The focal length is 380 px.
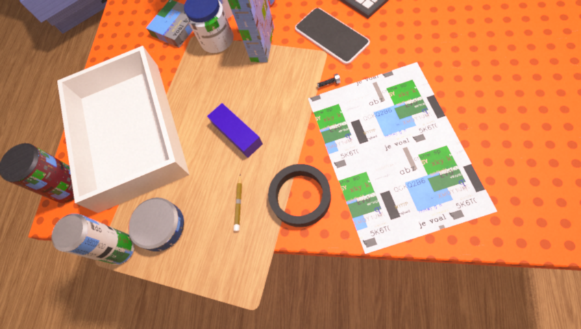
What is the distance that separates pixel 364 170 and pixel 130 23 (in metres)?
0.612

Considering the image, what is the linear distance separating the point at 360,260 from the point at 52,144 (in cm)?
126.3

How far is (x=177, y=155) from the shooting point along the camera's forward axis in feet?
2.148

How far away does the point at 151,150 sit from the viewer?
0.708 meters

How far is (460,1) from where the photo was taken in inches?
29.18

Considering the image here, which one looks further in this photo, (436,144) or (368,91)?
(368,91)

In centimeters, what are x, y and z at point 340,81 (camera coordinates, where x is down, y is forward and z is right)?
(-15.5, 71.0, 9.4)

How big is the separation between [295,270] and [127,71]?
0.754 metres

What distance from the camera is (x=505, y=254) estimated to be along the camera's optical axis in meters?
0.557

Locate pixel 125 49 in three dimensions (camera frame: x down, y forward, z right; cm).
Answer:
(-24.6, 81.8, -35.3)

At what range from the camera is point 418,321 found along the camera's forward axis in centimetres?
108.9

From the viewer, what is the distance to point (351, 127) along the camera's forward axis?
671 millimetres

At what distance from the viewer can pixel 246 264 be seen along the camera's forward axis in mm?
605

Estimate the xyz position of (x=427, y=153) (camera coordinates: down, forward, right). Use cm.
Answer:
(-1.9, 63.2, 22.7)

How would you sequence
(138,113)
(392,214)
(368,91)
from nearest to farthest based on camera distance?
(392,214) → (368,91) → (138,113)

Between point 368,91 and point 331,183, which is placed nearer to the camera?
point 331,183

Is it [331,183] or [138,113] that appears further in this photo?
[138,113]

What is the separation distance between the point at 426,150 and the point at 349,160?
12.8 centimetres

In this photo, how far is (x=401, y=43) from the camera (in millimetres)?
723

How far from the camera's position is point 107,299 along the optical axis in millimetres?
1243

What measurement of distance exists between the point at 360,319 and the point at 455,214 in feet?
2.121

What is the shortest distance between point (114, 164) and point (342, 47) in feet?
1.578

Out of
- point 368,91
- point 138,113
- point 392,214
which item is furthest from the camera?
point 138,113
